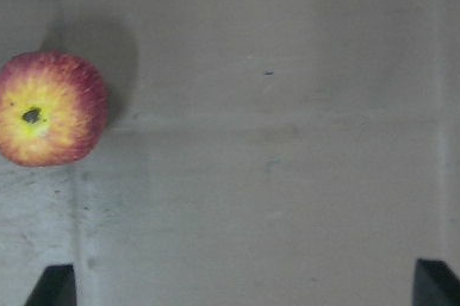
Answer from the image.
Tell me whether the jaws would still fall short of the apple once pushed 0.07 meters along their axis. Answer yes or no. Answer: Yes
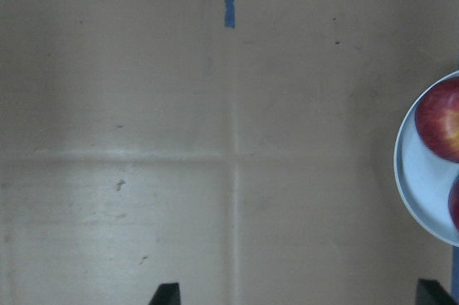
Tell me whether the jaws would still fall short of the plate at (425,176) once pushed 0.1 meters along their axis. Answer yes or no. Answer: Yes
